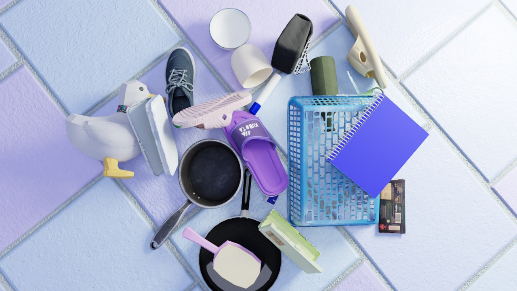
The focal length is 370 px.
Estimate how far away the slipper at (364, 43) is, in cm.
105.0
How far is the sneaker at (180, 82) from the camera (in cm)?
102.3
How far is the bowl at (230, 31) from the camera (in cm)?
105.6
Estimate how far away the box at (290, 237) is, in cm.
98.2
